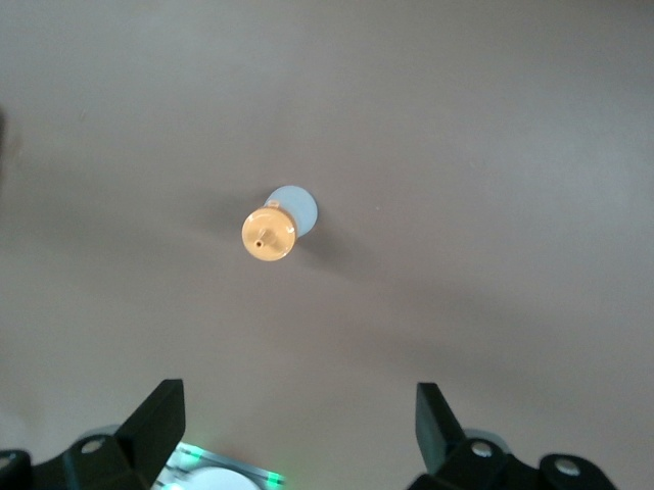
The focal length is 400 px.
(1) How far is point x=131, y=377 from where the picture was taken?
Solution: 24.4 inches
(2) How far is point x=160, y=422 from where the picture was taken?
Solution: 5.1 inches
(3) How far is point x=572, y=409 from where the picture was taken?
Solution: 23.2 inches
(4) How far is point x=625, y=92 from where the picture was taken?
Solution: 19.0 inches
